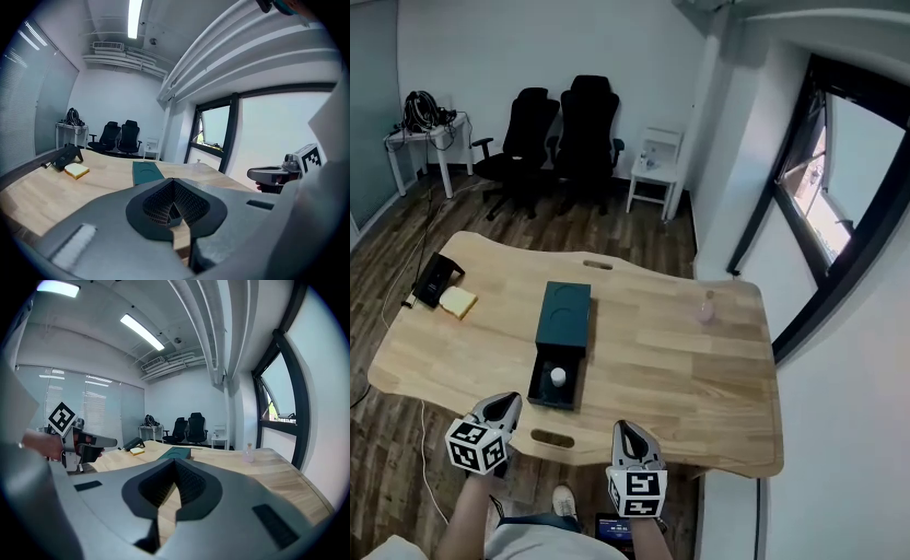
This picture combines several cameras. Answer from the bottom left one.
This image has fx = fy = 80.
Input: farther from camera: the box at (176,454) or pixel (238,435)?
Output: pixel (238,435)
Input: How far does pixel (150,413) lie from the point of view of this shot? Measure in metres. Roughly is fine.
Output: 3.6 m
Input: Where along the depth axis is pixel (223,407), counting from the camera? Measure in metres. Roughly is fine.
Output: 2.4 m
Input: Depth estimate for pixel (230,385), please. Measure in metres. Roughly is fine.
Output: 2.1 m
